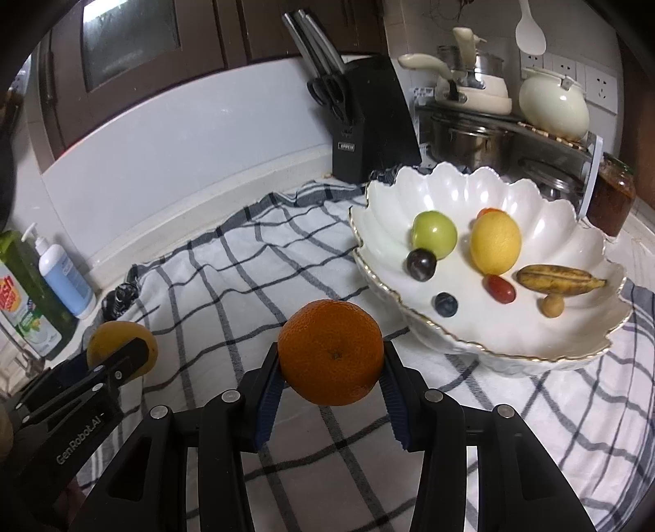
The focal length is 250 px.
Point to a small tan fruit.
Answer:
(552, 305)

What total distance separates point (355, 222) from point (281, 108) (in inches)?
12.37

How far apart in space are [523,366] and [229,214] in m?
0.44

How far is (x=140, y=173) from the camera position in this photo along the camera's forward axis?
0.29 metres

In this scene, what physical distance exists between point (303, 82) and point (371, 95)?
13.7 cm

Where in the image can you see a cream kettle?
(553, 102)

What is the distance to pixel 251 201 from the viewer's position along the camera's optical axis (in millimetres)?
412

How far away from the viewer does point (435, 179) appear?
0.920 ft

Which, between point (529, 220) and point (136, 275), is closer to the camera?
point (529, 220)

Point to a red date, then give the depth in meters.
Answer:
(500,289), 0.184 meters

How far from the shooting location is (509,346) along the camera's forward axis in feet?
0.53

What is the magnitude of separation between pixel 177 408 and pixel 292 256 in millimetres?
202

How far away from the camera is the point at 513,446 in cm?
4.5

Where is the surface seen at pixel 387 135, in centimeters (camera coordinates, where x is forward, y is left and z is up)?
(36.7, -9.4, 24.5)

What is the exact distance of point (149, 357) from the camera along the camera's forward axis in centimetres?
13.6

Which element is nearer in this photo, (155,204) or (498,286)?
(498,286)

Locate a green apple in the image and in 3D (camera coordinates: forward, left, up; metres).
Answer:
(435, 234), at (0.217, -0.096, 0.043)

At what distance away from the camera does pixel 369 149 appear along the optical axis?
366mm

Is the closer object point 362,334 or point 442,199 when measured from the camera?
point 362,334

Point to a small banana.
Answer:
(559, 279)

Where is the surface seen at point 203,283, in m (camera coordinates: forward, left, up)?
(0.272, 0.151, -0.002)

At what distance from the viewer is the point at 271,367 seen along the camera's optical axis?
0.09 metres

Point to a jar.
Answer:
(612, 201)
